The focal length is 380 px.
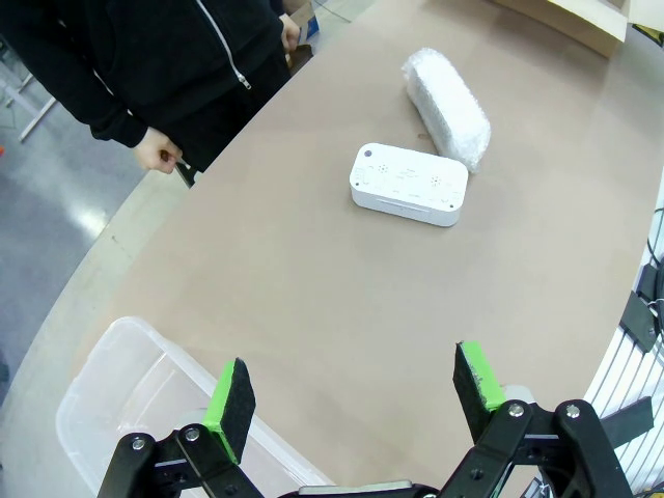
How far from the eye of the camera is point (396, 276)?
0.44 meters

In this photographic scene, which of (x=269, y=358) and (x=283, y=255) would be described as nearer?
(x=269, y=358)

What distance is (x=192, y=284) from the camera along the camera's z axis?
1.563 feet

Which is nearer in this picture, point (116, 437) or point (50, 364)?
point (116, 437)

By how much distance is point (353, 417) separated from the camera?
1.299 ft

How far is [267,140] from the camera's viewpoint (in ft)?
1.75

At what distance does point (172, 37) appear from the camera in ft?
1.53

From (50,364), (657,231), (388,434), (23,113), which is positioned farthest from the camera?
(23,113)

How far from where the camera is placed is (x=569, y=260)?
0.41 m

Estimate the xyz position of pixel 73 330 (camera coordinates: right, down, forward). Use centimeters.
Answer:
(-122.3, 36.0, 145.3)

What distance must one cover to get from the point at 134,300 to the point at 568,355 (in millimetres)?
577

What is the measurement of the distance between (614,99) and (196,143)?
788 millimetres

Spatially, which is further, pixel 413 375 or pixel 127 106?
pixel 127 106

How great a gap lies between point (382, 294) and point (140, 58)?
0.49m

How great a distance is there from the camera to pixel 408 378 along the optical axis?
1.316 ft

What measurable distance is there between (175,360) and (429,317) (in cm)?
28.0

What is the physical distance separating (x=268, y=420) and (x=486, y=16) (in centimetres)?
75.2

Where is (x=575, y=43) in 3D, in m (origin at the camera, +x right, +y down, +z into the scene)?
(0.455, -0.395, 0.516)

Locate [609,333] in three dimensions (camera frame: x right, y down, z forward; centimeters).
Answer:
(34.7, 9.9, 37.2)

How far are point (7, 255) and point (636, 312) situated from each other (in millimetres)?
2782

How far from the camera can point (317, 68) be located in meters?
0.56

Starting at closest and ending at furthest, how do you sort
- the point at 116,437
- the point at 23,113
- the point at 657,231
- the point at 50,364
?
1. the point at 116,437
2. the point at 657,231
3. the point at 50,364
4. the point at 23,113

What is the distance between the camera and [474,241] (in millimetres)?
438
